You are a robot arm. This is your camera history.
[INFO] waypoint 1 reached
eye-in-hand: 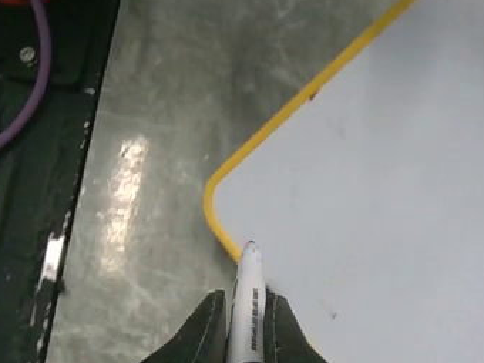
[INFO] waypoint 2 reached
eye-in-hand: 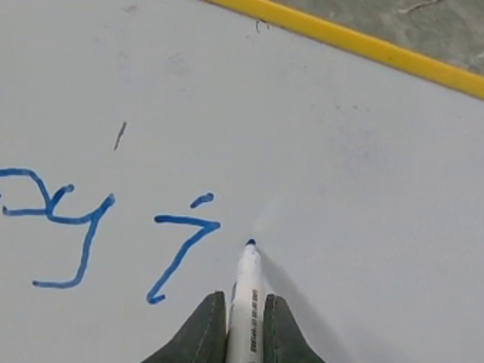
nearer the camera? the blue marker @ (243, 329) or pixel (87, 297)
Going with the blue marker @ (243, 329).
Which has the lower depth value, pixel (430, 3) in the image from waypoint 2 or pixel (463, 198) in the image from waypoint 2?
Pixel (463, 198) in the image from waypoint 2 is closer to the camera.
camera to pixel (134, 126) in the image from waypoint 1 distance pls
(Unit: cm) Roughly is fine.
40 cm.
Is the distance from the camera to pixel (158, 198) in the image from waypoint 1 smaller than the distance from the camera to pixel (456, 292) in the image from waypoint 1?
No
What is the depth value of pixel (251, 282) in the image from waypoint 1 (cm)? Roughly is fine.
About 16 cm from the camera.
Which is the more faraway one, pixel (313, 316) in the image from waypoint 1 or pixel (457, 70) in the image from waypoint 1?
That would be pixel (313, 316) in the image from waypoint 1.
